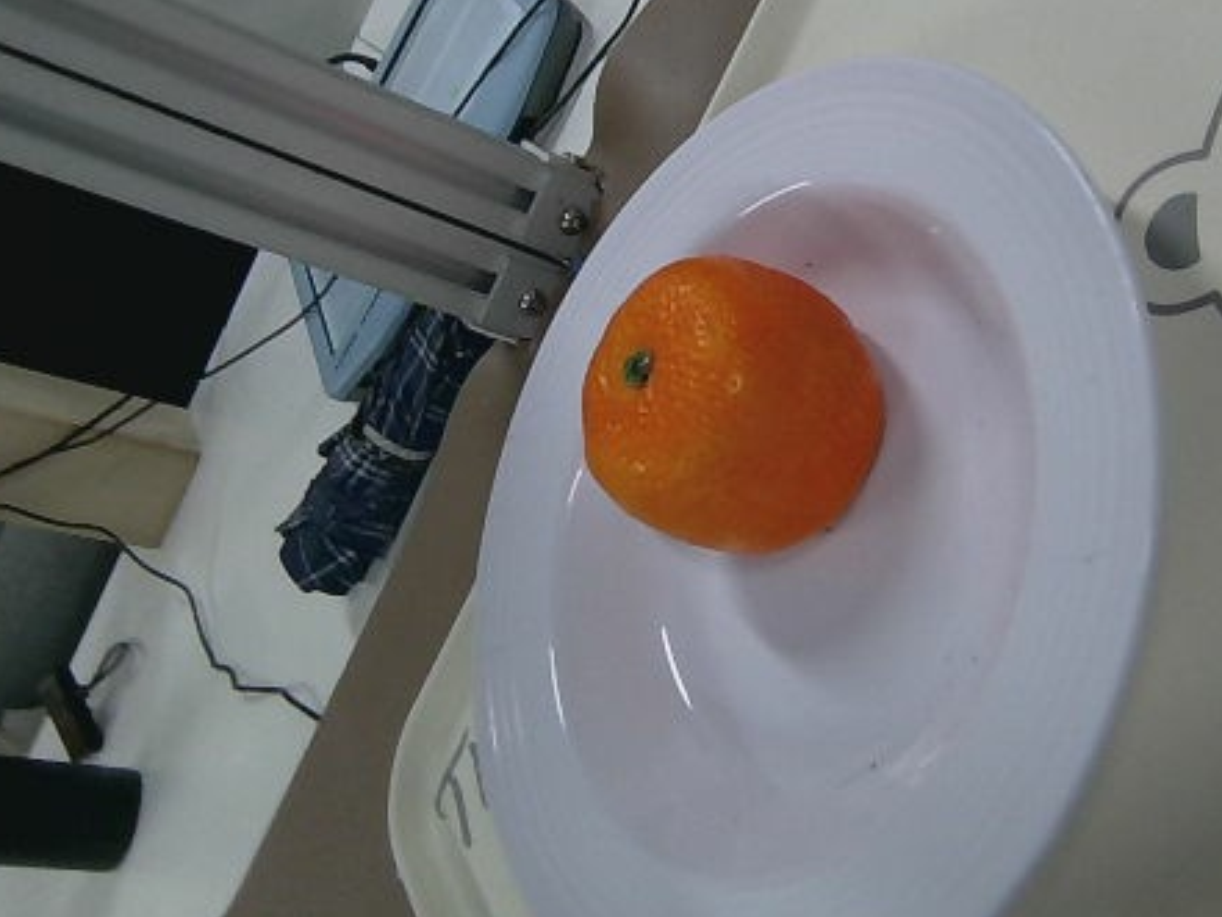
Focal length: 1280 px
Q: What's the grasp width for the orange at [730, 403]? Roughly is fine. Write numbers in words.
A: seven centimetres
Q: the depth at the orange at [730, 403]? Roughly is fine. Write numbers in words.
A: twenty-nine centimetres
